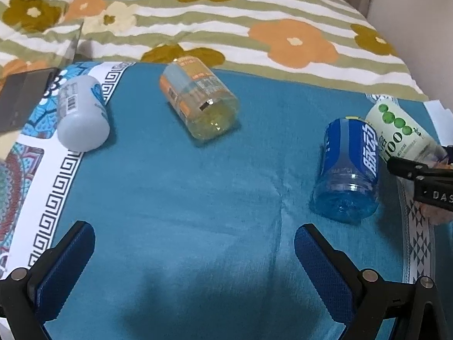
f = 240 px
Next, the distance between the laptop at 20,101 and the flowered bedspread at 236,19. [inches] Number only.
29.5
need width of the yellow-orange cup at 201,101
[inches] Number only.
2.2
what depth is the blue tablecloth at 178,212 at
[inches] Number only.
8.8
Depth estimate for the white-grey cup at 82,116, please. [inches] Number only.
8.6
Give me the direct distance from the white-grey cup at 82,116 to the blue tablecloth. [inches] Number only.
5.4
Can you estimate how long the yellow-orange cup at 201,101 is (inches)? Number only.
3.8
